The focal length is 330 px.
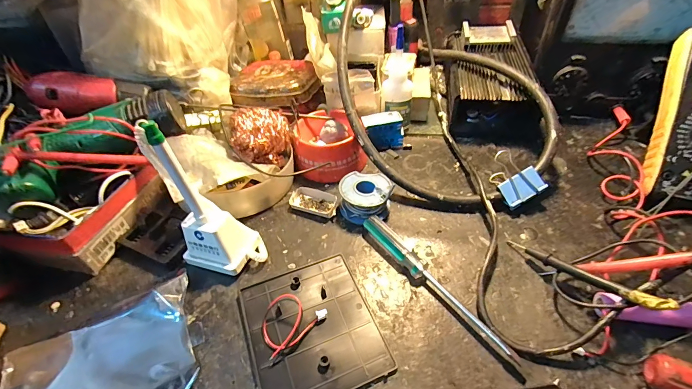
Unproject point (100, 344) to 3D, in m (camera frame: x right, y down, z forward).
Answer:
(-0.176, 0.108, 0.238)

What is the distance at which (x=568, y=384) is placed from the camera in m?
0.224

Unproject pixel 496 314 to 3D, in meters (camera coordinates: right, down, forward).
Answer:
(0.118, 0.094, 0.262)

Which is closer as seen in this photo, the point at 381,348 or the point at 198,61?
the point at 381,348

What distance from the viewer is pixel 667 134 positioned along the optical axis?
1.048 ft

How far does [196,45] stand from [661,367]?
1.644ft

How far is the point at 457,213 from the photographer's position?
0.339 meters

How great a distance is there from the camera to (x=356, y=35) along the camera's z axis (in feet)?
1.526

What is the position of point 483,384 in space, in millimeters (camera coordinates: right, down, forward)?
(94, 131, 229)

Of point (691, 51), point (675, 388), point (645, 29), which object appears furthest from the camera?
point (645, 29)

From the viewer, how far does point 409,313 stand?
264mm

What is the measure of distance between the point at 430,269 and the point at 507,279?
65 mm

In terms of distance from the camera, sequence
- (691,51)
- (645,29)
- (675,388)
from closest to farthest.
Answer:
(675,388), (691,51), (645,29)

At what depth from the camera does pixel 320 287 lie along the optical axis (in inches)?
11.02

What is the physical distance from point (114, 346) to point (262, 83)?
322 mm

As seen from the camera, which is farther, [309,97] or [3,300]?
[309,97]

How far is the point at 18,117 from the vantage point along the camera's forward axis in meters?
0.331

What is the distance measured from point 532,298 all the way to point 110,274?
37.0 cm

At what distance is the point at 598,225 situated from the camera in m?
0.321

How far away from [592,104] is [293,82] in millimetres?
389

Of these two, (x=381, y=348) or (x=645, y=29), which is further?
(x=645, y=29)

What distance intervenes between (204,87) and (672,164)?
1.625 ft

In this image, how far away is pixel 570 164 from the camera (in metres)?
0.385
